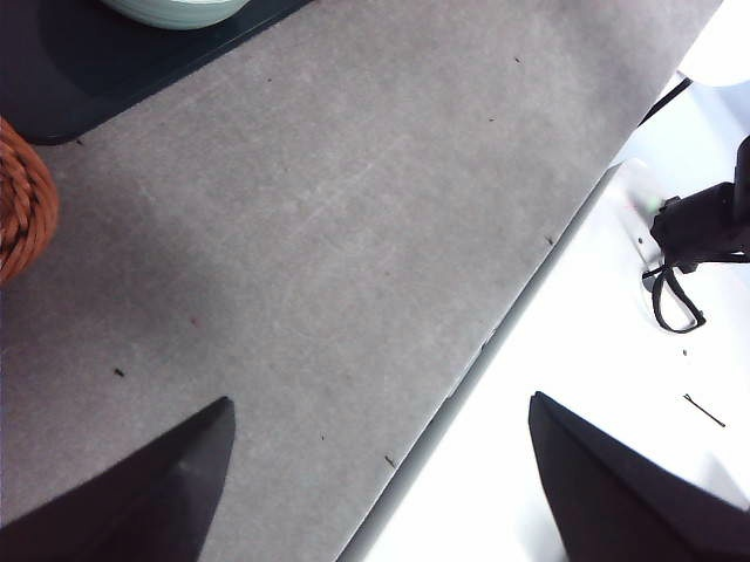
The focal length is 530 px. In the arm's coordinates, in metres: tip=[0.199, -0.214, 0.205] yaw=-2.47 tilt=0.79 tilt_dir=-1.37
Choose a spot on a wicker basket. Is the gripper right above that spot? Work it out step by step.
Wicker basket: at (29, 201)
Spot straight below the gripper: (240, 442)
Offset right in the image ≈ -0.100 m
Offset up in the image ≈ 0.086 m
Image right, in the arm's axes = (cos(yaw), sin(yaw)) = (cos(-2.47), sin(-2.47)) = (-0.783, -0.622)
Image up, in the arm's axes = (-sin(yaw), cos(yaw)) = (0.622, -0.783)
Move = offset right × image right + offset up × image up = -0.100 × (-0.783, -0.622) + 0.086 × (0.622, -0.783) = (0.132, -0.005) m
Goal = tip + move = (0.199, -0.214) + (0.132, -0.005) = (0.331, -0.219) m
Distance to move = √(0.132² + (-0.005)²) = 0.132 m
Lined up (within 0.02 m)? 0.132 ≥ 0.02, so no
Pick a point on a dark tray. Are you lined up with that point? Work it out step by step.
Dark tray: at (79, 63)
Spot straight below the gripper: (240, 442)
Offset right in the image ≈ -0.103 m
Offset up in the image ≈ 0.193 m
Image right, in the arm's axes = (cos(yaw), sin(yaw)) = (cos(-2.47), sin(-2.47)) = (-0.783, -0.622)
Image up, in the arm's axes = (-sin(yaw), cos(yaw)) = (0.622, -0.783)
Move = offset right × image right + offset up × image up = -0.103 × (-0.783, -0.622) + 0.193 × (0.622, -0.783) = (0.201, -0.087) m
Goal = tip + move = (0.199, -0.214) + (0.201, -0.087) = (0.400, -0.301) m
Distance to move = √(0.201² + (-0.087)²) = 0.219 m
Lined up (within 0.02 m)? 0.219 ≥ 0.02, so no
